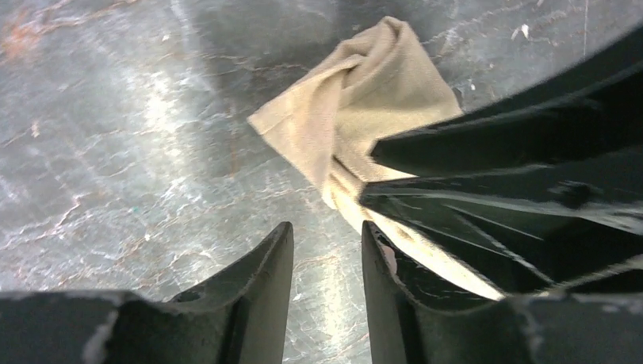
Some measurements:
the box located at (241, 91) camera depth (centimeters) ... Not in the image.
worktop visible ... 1.
